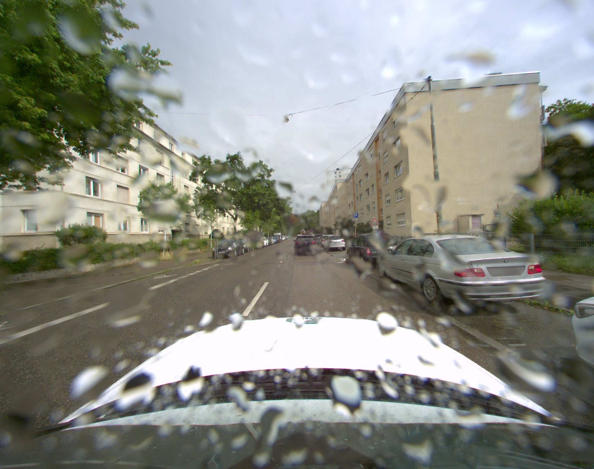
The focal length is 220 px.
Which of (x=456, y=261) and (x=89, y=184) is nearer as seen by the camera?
(x=456, y=261)

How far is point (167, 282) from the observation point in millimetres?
7694

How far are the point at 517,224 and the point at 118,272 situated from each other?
18.8m

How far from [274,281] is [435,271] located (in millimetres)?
4729

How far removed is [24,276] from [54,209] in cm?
1127

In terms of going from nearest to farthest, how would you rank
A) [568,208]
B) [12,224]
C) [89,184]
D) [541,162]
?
[568,208], [12,224], [89,184], [541,162]

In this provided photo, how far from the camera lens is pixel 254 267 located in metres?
10.7

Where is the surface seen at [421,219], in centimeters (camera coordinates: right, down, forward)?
(1177, -133, 2175)

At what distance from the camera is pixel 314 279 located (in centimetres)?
767

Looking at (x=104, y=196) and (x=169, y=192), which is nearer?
(x=169, y=192)

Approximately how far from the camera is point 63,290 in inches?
279

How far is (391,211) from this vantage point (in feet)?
89.3

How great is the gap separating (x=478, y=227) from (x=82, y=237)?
29830 mm

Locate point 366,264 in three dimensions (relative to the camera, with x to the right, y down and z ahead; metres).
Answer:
(2.94, 1.38, 9.94)

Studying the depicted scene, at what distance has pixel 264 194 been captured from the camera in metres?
28.4

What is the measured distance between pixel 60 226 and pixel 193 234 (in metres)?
20.9

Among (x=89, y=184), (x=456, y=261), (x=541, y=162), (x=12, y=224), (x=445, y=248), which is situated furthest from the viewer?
(x=541, y=162)

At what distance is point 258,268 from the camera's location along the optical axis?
1041 cm

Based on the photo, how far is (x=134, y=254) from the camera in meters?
14.4

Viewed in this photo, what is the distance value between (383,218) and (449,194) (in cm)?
960

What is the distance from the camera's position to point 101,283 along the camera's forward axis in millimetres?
8159

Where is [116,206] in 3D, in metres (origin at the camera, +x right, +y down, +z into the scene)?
(-18.19, -2.58, 21.96)

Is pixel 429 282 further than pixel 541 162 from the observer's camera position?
No
